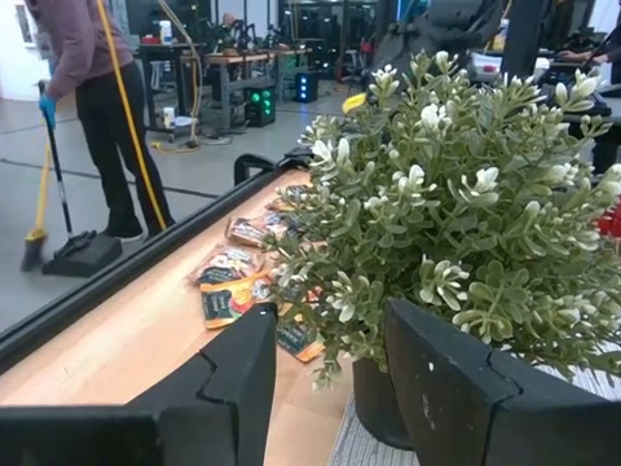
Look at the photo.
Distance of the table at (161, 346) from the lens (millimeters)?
~350 mm.
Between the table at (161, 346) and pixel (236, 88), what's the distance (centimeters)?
~419 cm.
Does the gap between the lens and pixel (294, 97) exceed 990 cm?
No.
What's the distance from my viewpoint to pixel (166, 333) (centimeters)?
~37 cm.
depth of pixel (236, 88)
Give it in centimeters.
~420 cm.
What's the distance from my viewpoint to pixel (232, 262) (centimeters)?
~46 cm.
